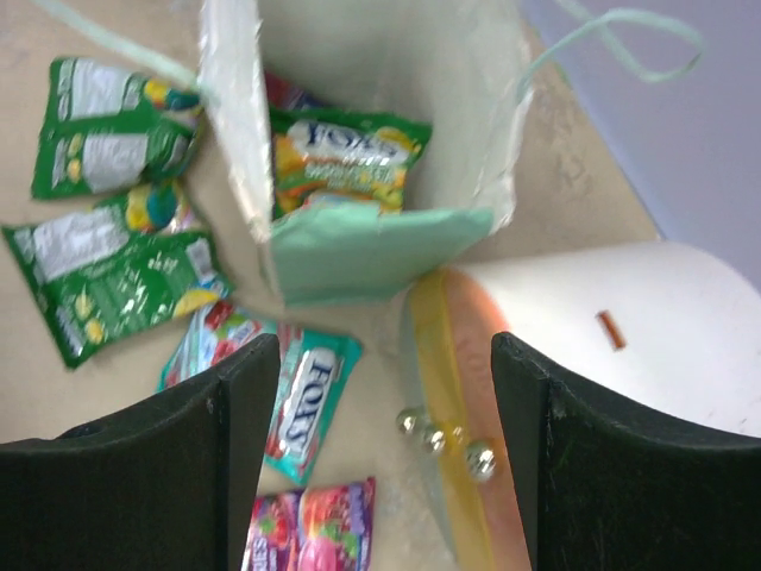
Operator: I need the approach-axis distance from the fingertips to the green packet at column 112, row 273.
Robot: 18cm.
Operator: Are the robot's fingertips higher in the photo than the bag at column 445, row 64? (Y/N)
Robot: N.
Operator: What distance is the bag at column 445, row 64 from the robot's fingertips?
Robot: 26cm.
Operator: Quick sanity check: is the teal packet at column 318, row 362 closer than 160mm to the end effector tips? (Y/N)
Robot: N.
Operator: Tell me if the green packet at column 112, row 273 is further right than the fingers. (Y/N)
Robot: N.
